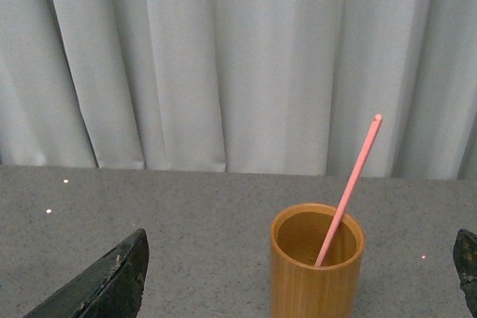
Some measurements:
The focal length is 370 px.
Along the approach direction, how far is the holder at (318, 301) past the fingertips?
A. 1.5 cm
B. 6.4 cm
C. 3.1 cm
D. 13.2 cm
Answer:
D. 13.2 cm
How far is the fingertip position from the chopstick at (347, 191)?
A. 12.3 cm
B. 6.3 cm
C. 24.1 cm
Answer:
C. 24.1 cm
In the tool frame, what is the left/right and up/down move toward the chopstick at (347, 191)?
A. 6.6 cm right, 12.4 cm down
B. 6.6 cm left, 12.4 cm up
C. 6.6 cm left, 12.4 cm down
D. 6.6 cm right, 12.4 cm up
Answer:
A. 6.6 cm right, 12.4 cm down
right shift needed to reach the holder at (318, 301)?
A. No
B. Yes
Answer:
B. Yes
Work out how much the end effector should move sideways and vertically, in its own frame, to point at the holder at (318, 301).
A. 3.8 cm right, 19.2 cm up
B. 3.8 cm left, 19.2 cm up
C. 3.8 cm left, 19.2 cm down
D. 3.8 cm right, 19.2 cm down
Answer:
D. 3.8 cm right, 19.2 cm down
